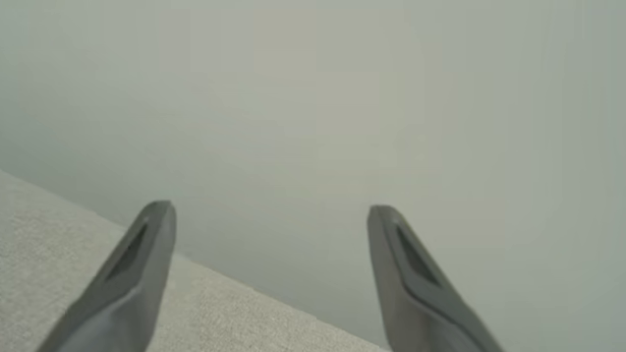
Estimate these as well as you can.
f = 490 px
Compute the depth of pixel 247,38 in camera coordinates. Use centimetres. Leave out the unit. 51.0
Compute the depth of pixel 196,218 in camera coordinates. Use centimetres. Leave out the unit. 61.3
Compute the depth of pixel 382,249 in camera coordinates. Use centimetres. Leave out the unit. 9.8
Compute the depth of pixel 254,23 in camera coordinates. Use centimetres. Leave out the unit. 50.1
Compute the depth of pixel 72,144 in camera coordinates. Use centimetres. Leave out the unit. 63.4
